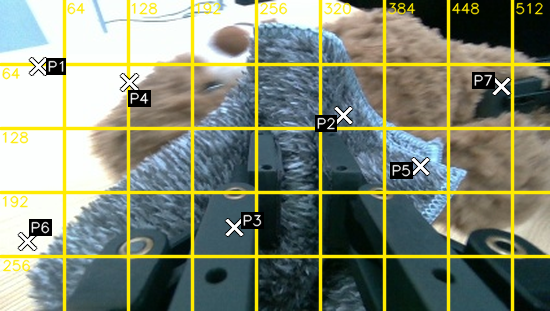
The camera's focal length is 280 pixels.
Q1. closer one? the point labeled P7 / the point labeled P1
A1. point labeled P7

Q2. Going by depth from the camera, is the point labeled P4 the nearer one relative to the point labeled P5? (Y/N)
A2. N

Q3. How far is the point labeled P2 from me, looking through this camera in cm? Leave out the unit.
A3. 11.2

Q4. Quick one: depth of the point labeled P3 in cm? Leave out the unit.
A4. 6.2

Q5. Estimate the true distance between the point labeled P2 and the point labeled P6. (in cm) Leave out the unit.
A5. 21.1

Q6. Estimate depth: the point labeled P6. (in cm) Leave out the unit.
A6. 18.0

